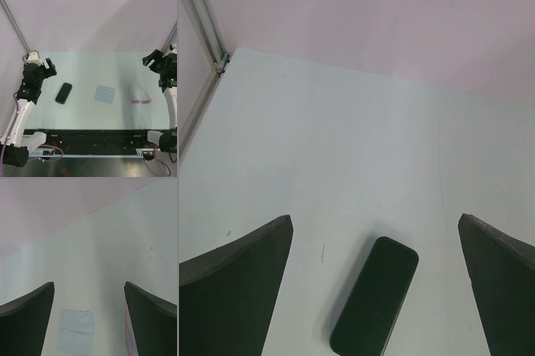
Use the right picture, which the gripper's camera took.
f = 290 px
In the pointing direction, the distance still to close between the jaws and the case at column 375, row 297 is 4.4 cm.
